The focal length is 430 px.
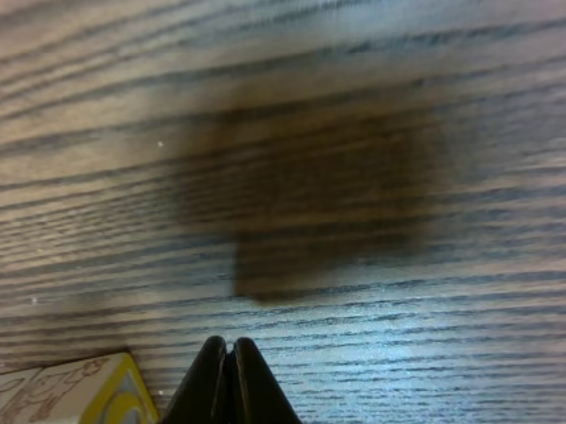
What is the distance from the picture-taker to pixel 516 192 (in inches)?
3.80

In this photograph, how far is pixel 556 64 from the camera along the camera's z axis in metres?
0.09

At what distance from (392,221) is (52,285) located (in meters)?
0.09

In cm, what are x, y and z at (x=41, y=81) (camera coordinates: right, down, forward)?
(-5.9, -3.2, 9.7)

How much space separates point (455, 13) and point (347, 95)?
0.99 inches

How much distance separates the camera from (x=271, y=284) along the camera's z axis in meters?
0.11

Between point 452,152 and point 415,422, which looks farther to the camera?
point 415,422

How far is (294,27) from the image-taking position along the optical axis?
0.295ft

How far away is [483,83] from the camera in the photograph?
0.298 feet

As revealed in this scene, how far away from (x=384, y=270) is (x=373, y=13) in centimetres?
5.6

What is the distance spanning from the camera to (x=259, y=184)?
0.10 m

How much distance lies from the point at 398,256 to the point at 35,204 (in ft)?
0.31

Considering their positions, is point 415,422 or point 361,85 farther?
point 415,422

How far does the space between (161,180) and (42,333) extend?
62 mm

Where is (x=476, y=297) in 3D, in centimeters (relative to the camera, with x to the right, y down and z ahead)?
(4.4, 2.0, 10.4)

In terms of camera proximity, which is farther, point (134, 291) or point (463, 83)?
point (134, 291)

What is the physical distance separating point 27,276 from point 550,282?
0.431 feet

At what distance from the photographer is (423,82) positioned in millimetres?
91

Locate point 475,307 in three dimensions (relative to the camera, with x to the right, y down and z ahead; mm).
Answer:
(44, 22, 105)

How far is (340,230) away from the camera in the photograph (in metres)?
0.10

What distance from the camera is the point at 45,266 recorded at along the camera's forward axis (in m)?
0.11
